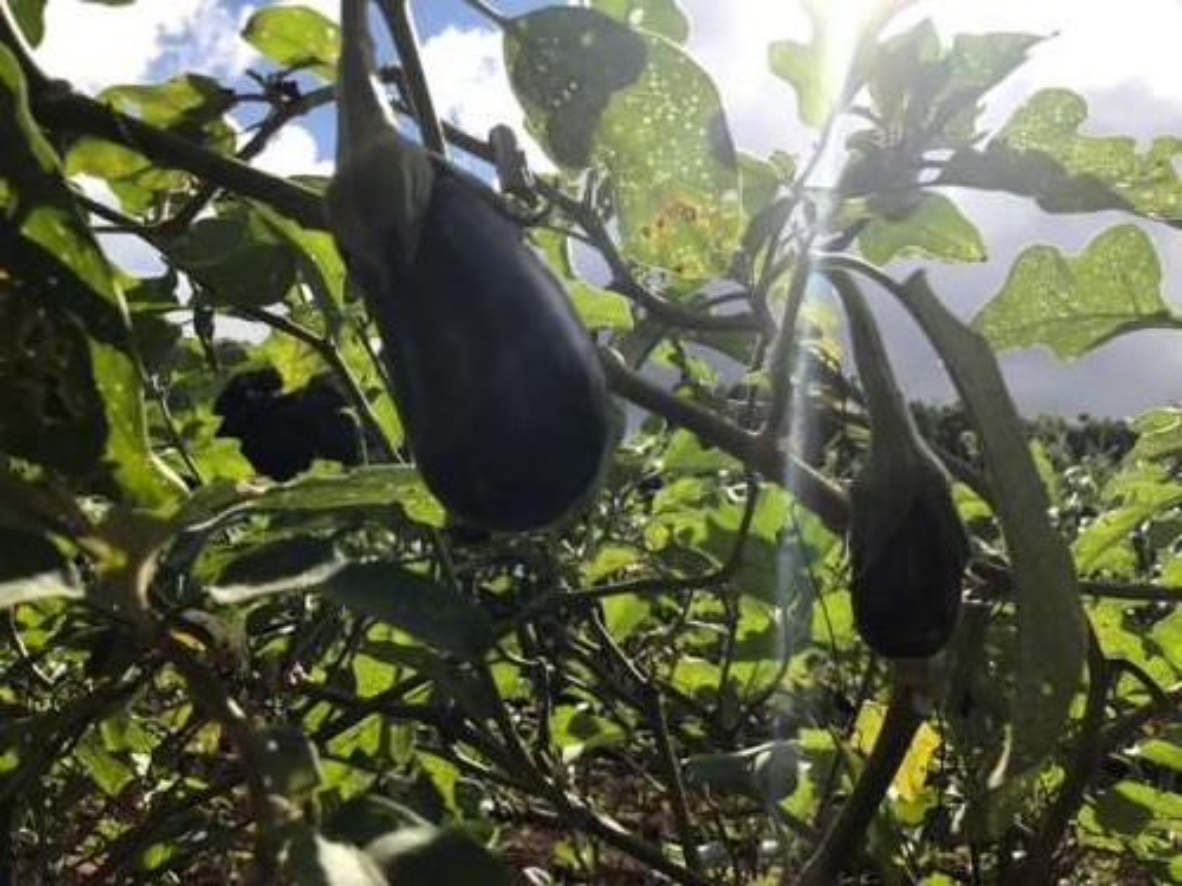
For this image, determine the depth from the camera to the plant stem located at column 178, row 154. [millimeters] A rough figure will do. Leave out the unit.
909
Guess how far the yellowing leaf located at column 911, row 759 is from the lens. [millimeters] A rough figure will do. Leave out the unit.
1451
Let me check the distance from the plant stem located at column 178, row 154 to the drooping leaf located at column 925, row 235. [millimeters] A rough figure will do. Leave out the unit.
434
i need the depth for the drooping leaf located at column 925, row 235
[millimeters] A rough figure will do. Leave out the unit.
1208
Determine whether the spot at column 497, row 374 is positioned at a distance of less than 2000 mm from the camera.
yes
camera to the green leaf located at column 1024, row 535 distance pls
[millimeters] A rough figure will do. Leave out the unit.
875
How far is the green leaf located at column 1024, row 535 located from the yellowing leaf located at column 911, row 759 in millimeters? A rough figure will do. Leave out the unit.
597
